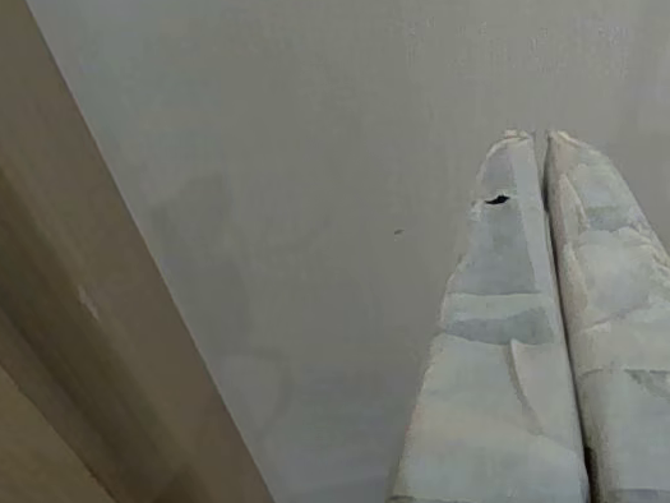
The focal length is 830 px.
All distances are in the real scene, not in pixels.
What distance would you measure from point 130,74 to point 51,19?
3.6 cm

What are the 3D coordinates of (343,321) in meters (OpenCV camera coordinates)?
(0.007, 0.040, 0.495)

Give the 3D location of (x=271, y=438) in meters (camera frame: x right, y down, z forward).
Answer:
(-0.039, 0.121, 0.565)

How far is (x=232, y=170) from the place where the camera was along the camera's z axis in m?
0.396

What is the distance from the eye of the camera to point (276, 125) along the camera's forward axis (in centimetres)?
38.2

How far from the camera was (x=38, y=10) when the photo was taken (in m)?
0.321

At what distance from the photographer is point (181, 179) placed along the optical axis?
15.46 inches

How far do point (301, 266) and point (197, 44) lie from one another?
0.148 meters

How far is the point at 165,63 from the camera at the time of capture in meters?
0.347

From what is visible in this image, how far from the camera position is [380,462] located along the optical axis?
63.0cm

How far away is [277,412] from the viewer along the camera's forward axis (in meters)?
0.549

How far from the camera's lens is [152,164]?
1.256 ft

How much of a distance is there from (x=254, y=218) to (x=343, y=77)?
90 millimetres

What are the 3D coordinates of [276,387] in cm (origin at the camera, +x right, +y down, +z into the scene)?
(-3.3, 8.2, 52.7)

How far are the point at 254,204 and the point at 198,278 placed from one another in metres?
0.055

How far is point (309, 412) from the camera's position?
55.7cm
